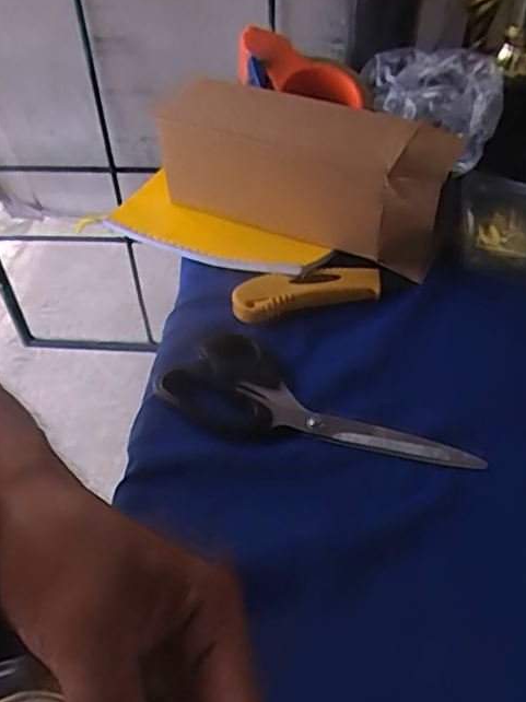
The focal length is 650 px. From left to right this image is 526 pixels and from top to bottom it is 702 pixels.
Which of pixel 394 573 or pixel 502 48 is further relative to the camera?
pixel 502 48

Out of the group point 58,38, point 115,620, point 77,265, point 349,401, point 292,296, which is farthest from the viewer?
point 77,265

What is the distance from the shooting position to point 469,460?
0.418m

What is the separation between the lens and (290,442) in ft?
1.408

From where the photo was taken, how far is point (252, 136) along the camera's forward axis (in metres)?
0.567

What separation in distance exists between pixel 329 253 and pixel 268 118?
12.7 cm

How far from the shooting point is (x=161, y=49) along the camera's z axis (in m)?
0.751

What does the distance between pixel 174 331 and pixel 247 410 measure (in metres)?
0.104

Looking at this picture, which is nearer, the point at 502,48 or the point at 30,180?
the point at 502,48

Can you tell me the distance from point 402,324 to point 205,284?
16.3cm

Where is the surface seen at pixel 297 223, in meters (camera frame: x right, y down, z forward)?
(0.030, -0.109, 0.558)

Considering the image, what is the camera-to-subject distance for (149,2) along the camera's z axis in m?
0.721

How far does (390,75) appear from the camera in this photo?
2.009 feet

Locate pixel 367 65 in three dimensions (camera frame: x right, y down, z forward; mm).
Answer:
(102, -278, 637)

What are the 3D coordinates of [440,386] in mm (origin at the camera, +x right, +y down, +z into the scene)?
(125, 25, 460)

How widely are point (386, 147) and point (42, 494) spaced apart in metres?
0.361

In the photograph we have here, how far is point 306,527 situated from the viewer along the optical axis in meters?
0.415

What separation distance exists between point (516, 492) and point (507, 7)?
1.509 ft

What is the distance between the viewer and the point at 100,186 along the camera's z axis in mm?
894

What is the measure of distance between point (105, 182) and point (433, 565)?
68.4 centimetres

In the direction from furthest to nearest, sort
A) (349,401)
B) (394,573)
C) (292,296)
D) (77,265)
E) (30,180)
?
(77,265)
(30,180)
(292,296)
(349,401)
(394,573)

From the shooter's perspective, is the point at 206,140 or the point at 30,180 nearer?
the point at 206,140

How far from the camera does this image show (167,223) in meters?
0.568
